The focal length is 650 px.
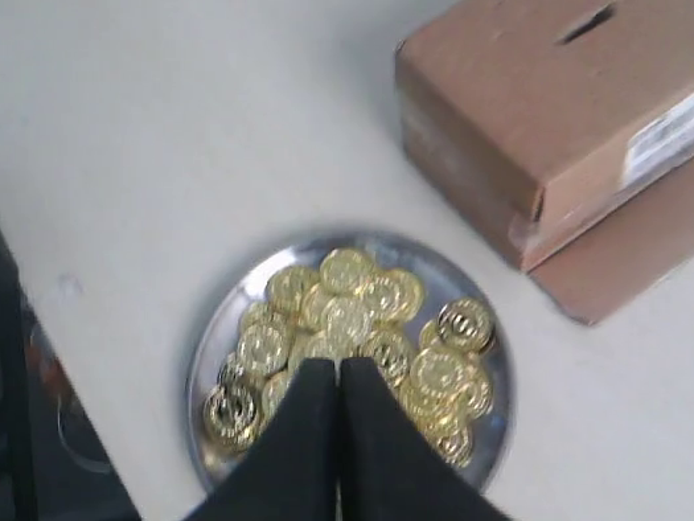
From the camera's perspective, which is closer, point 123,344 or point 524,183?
point 524,183

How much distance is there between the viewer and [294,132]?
49.9 centimetres

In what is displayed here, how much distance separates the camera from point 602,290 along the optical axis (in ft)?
1.35

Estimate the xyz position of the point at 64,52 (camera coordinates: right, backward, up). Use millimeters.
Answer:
(-252, -569, 185)

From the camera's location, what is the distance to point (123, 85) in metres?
0.54

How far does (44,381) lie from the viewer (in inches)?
19.43

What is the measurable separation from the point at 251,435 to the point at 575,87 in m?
0.27

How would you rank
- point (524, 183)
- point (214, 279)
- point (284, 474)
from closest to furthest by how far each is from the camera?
1. point (284, 474)
2. point (524, 183)
3. point (214, 279)

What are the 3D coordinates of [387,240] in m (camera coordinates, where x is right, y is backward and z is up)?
(0.028, -0.442, 0.014)

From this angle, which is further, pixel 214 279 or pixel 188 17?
pixel 188 17

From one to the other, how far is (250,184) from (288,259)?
7.6 centimetres

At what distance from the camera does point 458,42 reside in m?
0.38

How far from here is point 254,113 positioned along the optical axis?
51.3 centimetres

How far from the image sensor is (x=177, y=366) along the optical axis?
1.421 ft

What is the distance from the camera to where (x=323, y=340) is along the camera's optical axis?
0.41m

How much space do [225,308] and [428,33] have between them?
0.22 metres

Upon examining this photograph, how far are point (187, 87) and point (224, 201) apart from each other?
12.0 cm

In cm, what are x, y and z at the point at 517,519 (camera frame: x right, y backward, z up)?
(9.3, -37.0, -14.1)

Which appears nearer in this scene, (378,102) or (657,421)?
(657,421)

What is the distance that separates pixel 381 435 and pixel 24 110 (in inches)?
21.91

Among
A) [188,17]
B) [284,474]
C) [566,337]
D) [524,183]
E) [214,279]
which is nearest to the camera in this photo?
[284,474]

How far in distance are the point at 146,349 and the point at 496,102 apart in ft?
0.90

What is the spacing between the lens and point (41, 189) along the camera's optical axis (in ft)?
1.67
